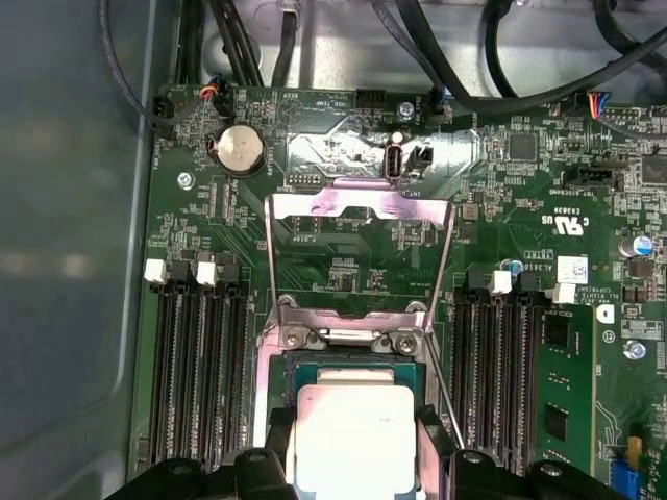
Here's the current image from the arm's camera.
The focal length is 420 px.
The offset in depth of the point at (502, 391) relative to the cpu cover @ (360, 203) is 1.5 in.
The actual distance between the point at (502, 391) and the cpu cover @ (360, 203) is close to 4.0 in.
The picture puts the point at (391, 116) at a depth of 7.2 in.
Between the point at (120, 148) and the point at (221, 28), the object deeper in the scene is the point at (221, 28).
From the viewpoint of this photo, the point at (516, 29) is 7.8 in away.
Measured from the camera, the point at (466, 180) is 7.1 in away.
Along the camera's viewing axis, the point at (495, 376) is 6.7 in out.
